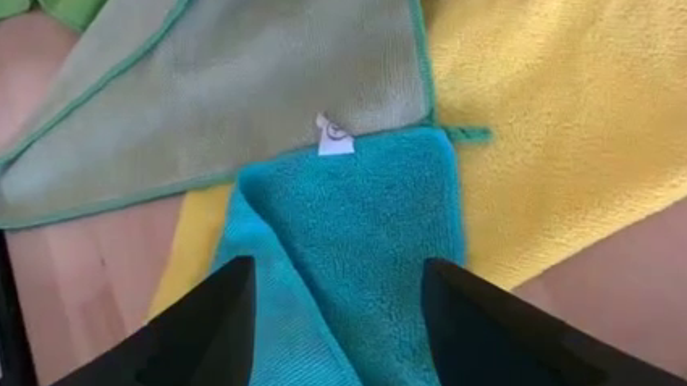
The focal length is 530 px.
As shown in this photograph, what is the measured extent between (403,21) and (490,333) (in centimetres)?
22.6

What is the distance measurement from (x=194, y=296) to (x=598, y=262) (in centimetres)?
20.8

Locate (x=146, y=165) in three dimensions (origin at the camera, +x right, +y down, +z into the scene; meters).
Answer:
(-0.136, -0.019, 0.354)

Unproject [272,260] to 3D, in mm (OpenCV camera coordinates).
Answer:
(-39, 36, 285)

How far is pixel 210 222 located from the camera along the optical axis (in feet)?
1.044

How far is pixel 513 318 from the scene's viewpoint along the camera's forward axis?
0.257 ft

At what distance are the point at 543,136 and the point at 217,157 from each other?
0.183m

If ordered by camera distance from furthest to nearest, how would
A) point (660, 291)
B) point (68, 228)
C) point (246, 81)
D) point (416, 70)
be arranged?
point (68, 228) → point (246, 81) → point (416, 70) → point (660, 291)

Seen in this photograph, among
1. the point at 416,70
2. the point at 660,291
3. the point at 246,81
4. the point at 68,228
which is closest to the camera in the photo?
the point at 660,291

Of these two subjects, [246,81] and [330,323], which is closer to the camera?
[330,323]

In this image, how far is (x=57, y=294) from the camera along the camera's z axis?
1.202 ft

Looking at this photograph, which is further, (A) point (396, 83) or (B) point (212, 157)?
(B) point (212, 157)

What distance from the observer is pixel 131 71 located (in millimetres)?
376

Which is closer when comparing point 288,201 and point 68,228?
point 288,201

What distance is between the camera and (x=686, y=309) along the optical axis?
0.738 ft

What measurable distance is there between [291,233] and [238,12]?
16.0cm

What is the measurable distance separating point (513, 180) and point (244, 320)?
0.644 ft

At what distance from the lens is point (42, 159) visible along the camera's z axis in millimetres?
399

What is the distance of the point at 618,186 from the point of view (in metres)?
0.235

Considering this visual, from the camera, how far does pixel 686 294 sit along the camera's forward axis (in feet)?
0.741

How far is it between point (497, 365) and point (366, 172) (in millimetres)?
198

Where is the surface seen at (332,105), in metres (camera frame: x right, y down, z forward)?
(-0.007, -0.047, 0.287)

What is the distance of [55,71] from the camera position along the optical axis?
41.6cm
